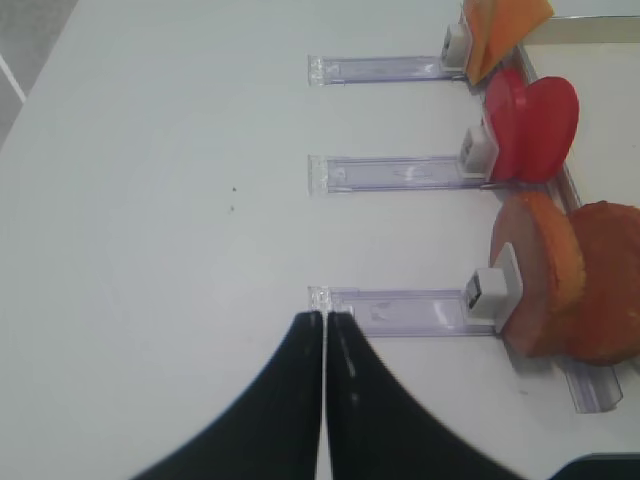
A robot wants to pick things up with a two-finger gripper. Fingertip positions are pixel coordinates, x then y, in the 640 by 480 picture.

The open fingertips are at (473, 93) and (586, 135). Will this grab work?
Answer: Yes

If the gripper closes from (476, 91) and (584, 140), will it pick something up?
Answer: Yes

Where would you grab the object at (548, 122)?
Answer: [[478, 102], [586, 140]]

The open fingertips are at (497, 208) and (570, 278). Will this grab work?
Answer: No

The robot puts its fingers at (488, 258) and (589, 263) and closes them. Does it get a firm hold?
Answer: Yes

